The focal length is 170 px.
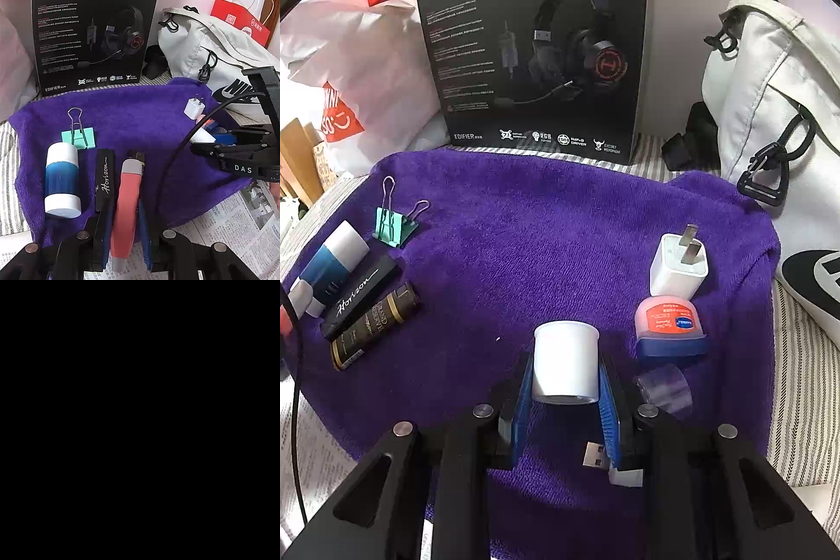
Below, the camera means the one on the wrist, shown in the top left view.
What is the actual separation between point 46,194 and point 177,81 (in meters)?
0.307

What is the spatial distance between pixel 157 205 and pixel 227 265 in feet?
0.396

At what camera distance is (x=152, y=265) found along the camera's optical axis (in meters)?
0.060

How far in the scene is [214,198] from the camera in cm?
19.0

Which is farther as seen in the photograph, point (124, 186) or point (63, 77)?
point (63, 77)

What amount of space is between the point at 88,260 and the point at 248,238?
0.715 ft

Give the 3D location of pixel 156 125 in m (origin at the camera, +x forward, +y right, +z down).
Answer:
(0.265, 0.027, -0.023)

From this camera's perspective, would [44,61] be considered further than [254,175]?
Yes

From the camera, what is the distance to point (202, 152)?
21.7 cm

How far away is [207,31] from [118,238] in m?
0.353

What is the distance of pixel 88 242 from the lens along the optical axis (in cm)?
6.7

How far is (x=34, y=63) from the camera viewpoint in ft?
0.769

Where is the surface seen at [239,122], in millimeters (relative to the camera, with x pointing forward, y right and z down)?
(349, 239, -48)

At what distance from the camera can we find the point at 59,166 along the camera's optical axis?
0.483 ft

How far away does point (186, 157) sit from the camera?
23.1cm

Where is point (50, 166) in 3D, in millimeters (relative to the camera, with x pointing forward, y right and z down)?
(146, -88, 25)

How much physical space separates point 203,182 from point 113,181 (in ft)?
0.396

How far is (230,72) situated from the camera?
11.61 inches

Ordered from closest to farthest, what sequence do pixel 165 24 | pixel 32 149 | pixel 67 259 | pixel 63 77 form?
pixel 67 259, pixel 32 149, pixel 63 77, pixel 165 24

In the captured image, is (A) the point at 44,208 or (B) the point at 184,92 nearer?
(A) the point at 44,208

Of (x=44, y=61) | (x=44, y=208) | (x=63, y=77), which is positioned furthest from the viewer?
(x=63, y=77)

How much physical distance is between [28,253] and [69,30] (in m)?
0.288

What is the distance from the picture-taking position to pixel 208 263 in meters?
0.059
